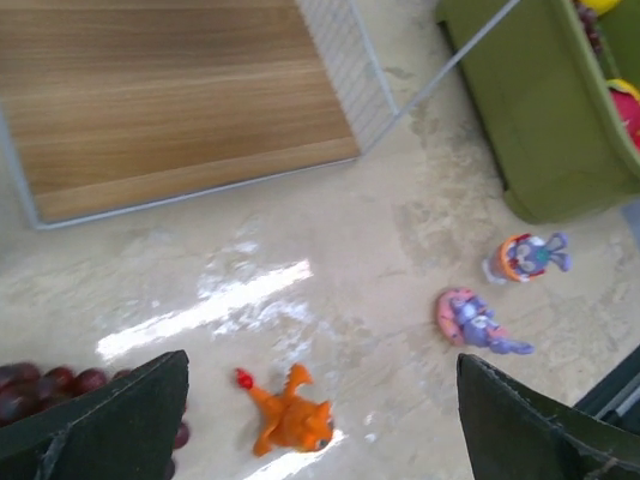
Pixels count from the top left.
the small figurine at 520,259 less than 24 inches from the end effector fingertips
=> yes
Left or right: where is the orange creature relative to the jaws? Tell me briefly.
=> The answer is left.
How far in the gripper's pointing direction does the orange creature lie beyond the fingertips, in inches? Tell me briefly.
=> About 2.9 inches, forward only.
